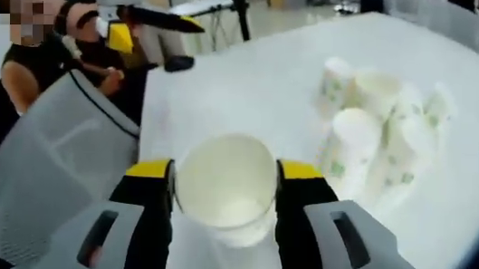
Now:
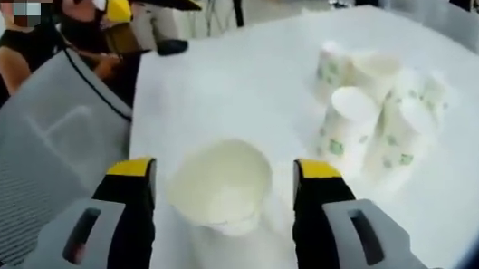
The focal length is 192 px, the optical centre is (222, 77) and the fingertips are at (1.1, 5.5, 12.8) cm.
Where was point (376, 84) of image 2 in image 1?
[379, 102]
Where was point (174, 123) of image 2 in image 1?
[181, 142]
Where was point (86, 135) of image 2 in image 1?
[93, 149]
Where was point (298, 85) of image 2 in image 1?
[301, 101]
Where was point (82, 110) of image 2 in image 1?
[89, 124]
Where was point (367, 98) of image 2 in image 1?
[369, 119]
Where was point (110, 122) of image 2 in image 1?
[117, 138]
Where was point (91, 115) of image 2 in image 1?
[98, 130]
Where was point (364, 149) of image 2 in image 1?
[365, 170]
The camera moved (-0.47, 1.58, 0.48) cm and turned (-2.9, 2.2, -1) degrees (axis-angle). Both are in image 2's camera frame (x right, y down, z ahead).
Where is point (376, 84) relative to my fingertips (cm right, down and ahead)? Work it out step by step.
In image 1: (379, 102)
Lens distortion: too large to triangulate
Depth by eye ~ 17.9 cm
Right of the camera ~ 18.7 cm
Down from the camera ~ 0.9 cm
From the fingertips = (right, down, depth) - fingertips = (18.7, 0.9, 17.9) - (1.1, 5.5, 12.8) = (17.6, -4.6, 5.1) cm
If I closed now, would that point be between the fingertips? no
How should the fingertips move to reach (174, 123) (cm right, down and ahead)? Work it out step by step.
In image 1: (181, 142)
Lens distortion: small
Corrected for the turn = (181, 142) rotated by (2.9, -2.2, 1) degrees = (173, 131)
Parallax in y = 131 - 123 = 8 px, too small to triangulate
Depth by eye ~ 28.8 cm
Right of the camera ~ -7.6 cm
Down from the camera ~ 7.3 cm
From the fingertips = (right, down, depth) - fingertips = (-7.6, 7.3, 28.8) - (1.1, 5.5, 12.8) = (-8.7, 1.8, 16.0) cm
If I closed now, would that point be between the fingertips? no
